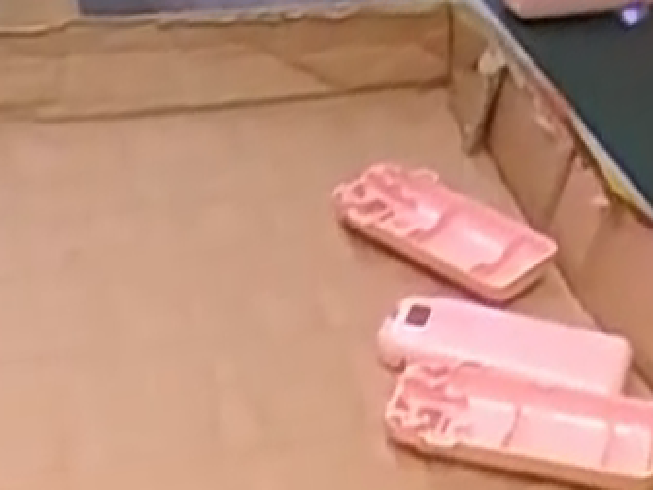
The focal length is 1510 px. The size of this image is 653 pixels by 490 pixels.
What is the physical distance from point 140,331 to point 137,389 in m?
0.032

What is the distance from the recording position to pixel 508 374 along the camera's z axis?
22.11 inches

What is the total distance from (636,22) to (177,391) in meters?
0.455

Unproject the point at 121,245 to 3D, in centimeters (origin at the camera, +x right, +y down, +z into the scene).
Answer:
(-8.7, 0.0, 63.8)

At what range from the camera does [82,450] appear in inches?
20.75

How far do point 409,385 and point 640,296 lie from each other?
0.332ft

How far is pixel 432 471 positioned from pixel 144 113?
24.8cm

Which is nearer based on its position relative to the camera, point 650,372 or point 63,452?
point 63,452

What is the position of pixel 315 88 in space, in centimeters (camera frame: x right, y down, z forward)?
(-0.5, -7.4, 71.8)

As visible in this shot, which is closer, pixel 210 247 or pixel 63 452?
pixel 63 452

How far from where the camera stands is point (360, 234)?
646 millimetres

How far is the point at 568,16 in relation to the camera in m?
0.898

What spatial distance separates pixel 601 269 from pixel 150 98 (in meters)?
0.223

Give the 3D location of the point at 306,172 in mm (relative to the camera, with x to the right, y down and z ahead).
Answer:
(-9, -32, 663)

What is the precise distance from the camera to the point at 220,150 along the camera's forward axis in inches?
27.07

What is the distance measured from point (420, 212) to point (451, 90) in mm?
87

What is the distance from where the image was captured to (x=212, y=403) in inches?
21.99

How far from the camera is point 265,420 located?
550mm

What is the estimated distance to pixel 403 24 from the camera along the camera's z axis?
2.346 feet

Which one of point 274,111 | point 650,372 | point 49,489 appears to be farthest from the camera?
point 274,111

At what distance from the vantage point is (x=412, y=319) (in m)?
0.584

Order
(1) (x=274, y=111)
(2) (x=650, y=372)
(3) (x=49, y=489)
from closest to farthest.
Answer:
(3) (x=49, y=489)
(2) (x=650, y=372)
(1) (x=274, y=111)

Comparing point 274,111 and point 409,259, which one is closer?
point 409,259
